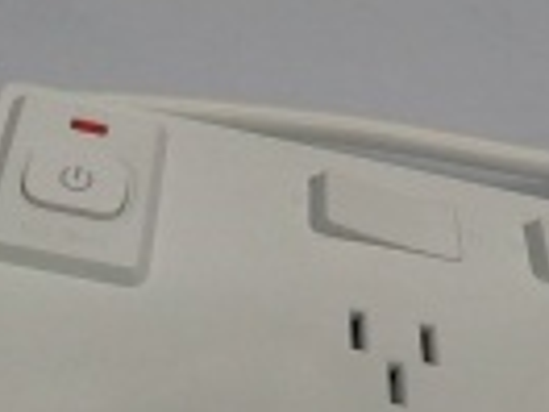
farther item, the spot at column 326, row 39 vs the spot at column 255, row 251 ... The spot at column 326, row 39
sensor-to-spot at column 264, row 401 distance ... 14.3 cm
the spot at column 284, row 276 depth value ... 16.0 cm
